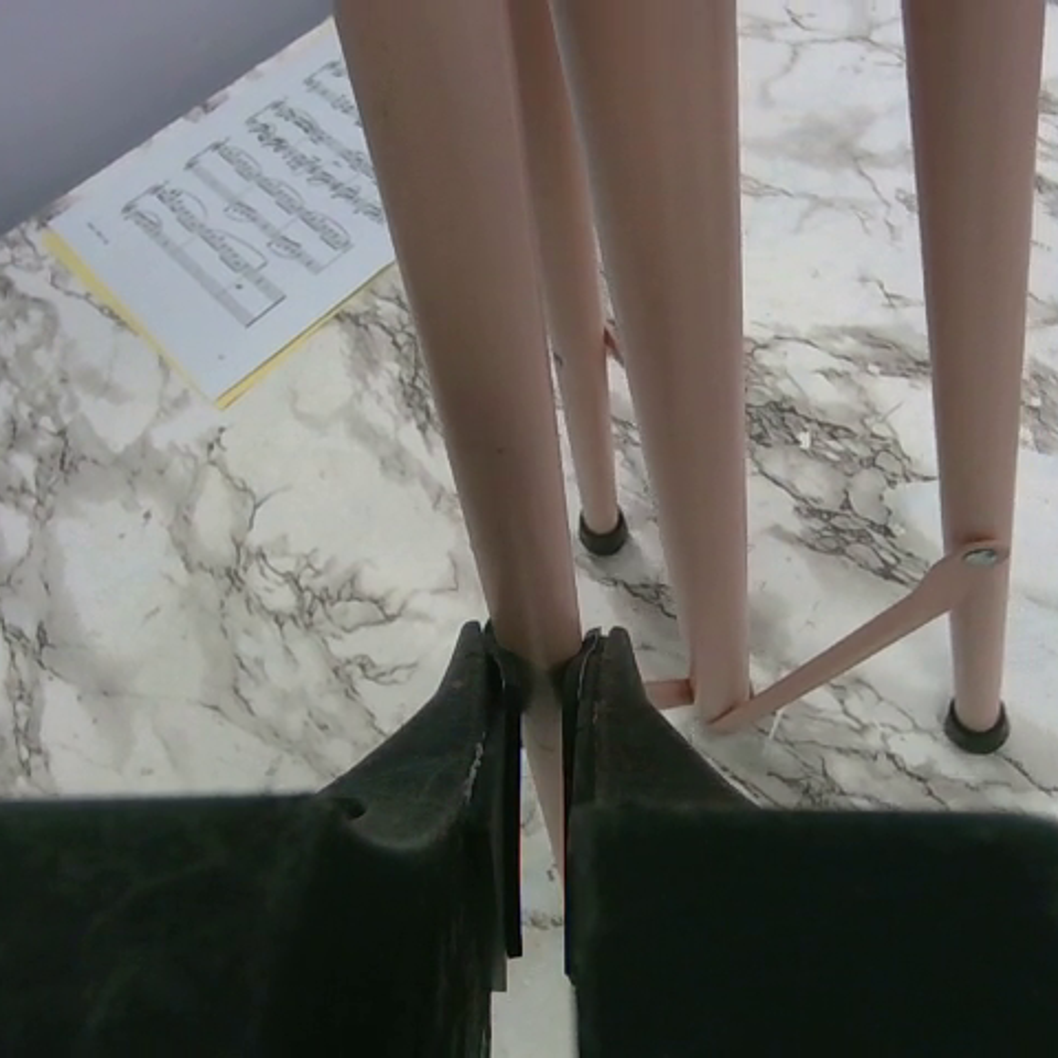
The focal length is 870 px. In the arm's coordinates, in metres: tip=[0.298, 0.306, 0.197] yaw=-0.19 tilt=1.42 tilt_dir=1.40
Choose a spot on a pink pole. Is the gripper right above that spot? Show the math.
Pink pole: at (655, 159)
Going straight down, the gripper lands at: (561, 648)
Gap right in the picture ≈ 0.025 m
Gap up in the picture ≈ 0.028 m
Picture right, in the arm's axes = (cos(yaw), sin(yaw)) = (cos(-0.19), sin(-0.19)) = (0.982, -0.189)
Picture up, in the arm's axes = (-sin(yaw), cos(yaw)) = (0.189, 0.982)
Move = gap right · picture right + gap up · picture up = 0.025 · (0.982, -0.189) + 0.028 · (0.189, 0.982) = (0.030, 0.023) m
New position = tip + move = (0.298, 0.306) + (0.030, 0.023) = (0.328, 0.329) m
Length of the move = √(0.030² + 0.023²) = 0.038 m
Lined up (within 0.02 m)? 0.038 ≥ 0.02, so no
